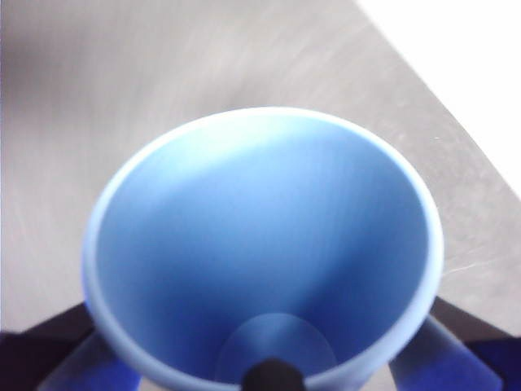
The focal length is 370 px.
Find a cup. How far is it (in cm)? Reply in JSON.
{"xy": [264, 232], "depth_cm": 13.2}
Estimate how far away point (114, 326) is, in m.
0.066
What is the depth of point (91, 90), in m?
0.323
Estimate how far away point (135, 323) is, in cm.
8.2
